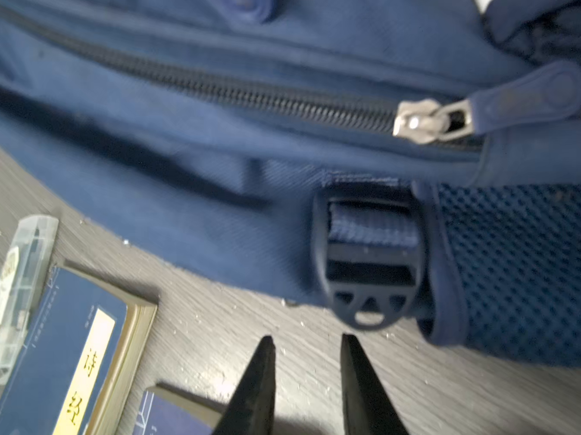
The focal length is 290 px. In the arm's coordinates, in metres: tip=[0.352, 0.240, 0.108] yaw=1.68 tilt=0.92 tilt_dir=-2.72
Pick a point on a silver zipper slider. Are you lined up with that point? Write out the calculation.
Silver zipper slider: at (420, 127)
Spot straight below the gripper: (364, 331)
Gap right in the image ≈ 0.043 m
Gap up in the image ≈ 0.051 m
Image right, in the arm's axes = (cos(yaw), sin(yaw)) = (cos(1.68), sin(1.68)) = (-0.109, 0.994)
Image up, in the arm's axes = (-sin(yaw), cos(yaw)) = (-0.994, -0.109)
Move = gap right × image right + gap up × image up = 0.043 × (-0.109, 0.994) + 0.051 × (-0.994, -0.109) = (-0.055, 0.037) m
Target = tip + move = (0.352, 0.240) + (-0.055, 0.037) = (0.297, 0.277) m
Distance to move = √((-0.055)² + 0.037²) = 0.066 m
Lined up (within 0.02 m)? 0.066 ≥ 0.02, so no
